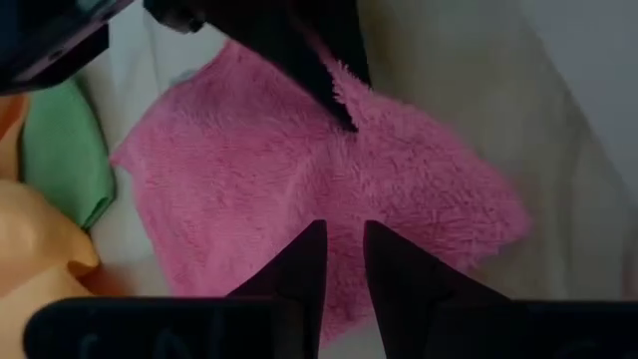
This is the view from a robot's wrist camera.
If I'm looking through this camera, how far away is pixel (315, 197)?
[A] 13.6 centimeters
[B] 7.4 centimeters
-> A
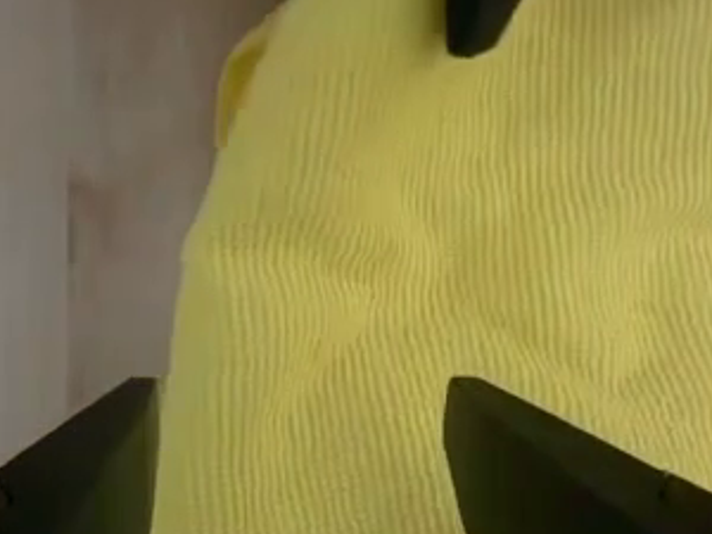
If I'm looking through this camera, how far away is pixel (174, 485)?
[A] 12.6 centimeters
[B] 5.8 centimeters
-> A
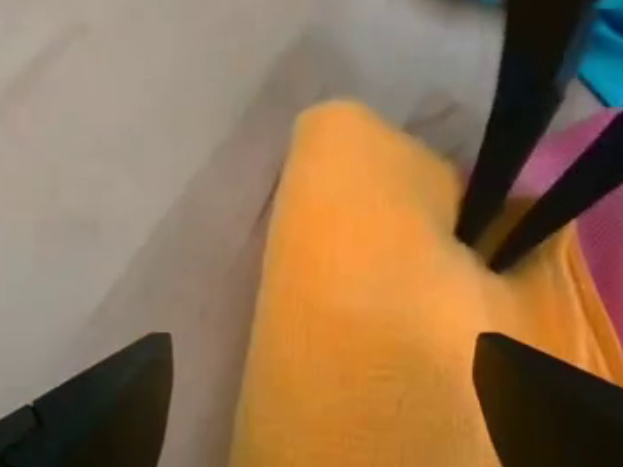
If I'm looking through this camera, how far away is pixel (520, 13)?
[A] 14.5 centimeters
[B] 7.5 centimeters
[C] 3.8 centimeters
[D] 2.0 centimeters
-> A
